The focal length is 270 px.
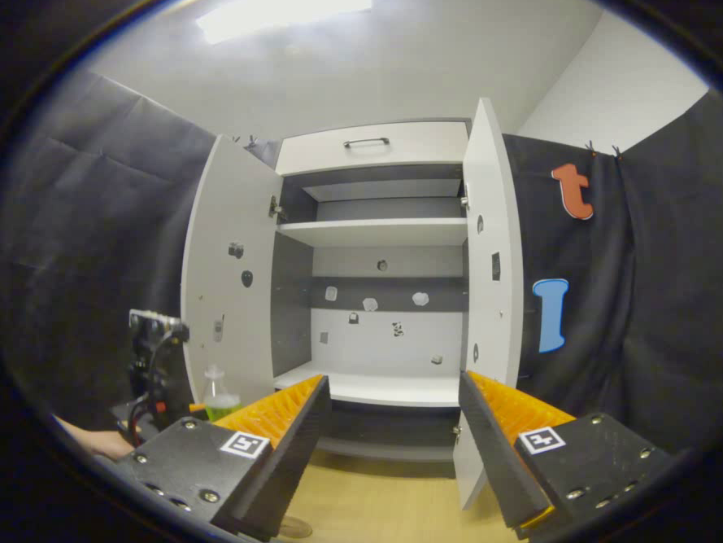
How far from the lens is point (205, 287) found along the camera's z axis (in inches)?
15.11

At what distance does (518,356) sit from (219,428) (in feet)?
0.943

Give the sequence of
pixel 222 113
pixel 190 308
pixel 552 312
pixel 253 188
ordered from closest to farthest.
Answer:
pixel 190 308 → pixel 253 188 → pixel 552 312 → pixel 222 113

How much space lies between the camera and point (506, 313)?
0.266m

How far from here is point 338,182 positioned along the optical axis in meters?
0.706

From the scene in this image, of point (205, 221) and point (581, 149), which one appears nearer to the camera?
point (205, 221)

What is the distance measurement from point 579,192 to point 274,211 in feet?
3.761

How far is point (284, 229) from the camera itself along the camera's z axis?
2.100ft

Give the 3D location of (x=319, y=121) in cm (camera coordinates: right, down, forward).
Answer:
(-45.7, -163.7, 213.3)

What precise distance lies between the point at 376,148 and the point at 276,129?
2245 millimetres

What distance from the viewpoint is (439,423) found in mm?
657

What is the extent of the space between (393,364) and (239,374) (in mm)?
514

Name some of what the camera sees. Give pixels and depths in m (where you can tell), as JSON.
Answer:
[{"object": "handle", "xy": [368, 142], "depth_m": 0.600}, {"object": "wooden tabletop", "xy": [390, 508]}, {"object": "cabinet", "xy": [378, 295], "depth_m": 0.843}, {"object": "bottle", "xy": [219, 392]}]

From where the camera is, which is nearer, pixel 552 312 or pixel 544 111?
pixel 552 312

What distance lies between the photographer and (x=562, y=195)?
30.72 inches

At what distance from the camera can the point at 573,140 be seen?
112.1 cm

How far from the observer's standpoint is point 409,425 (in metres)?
0.653

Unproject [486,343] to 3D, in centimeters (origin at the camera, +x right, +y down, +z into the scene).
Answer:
(18.5, 12.5, 34.5)
